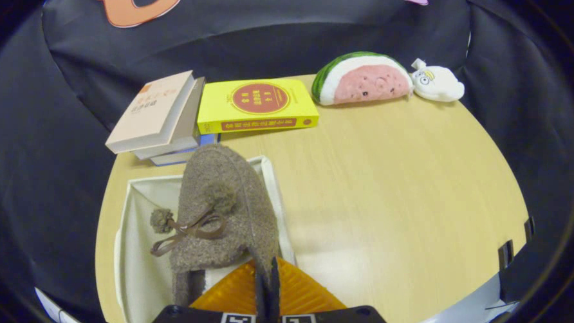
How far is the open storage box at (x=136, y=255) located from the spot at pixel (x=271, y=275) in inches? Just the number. 7.6
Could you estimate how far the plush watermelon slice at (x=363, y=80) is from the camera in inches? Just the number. 17.8
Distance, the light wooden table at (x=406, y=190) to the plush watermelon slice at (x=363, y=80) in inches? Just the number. 12.4
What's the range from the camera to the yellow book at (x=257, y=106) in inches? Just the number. 17.2
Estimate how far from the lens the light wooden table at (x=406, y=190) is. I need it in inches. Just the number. 13.6
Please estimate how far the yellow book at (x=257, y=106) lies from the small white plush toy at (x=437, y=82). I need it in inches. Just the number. 21.9
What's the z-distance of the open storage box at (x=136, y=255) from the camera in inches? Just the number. 6.9
